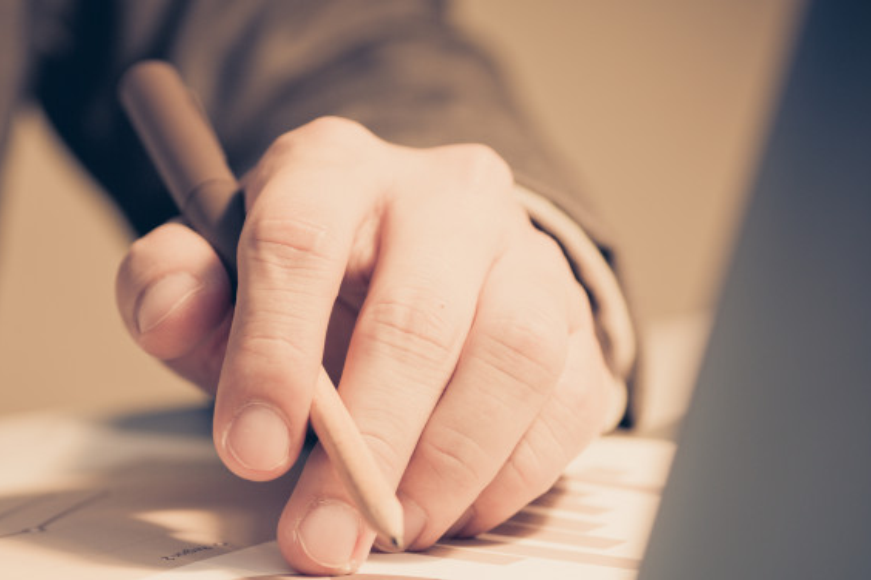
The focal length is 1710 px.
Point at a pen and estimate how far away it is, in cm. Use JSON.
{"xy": [220, 225], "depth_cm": 43.5}
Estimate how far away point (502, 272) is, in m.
0.437
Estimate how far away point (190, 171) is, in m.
0.458
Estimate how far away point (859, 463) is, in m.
0.263
